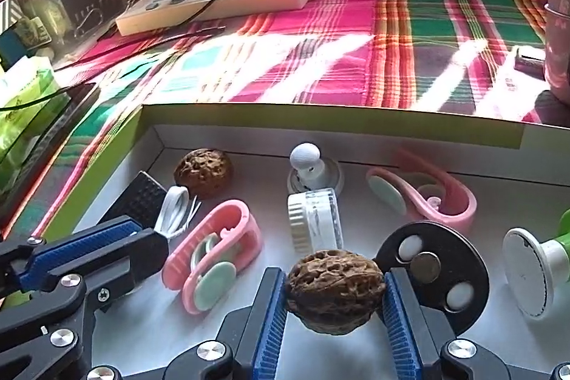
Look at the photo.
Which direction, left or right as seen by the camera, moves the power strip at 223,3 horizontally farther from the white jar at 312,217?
left
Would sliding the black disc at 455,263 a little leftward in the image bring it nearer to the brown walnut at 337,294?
yes
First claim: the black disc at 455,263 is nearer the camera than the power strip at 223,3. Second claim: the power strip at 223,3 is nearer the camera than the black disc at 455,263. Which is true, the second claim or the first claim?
the first claim
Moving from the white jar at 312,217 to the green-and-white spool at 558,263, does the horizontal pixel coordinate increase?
yes
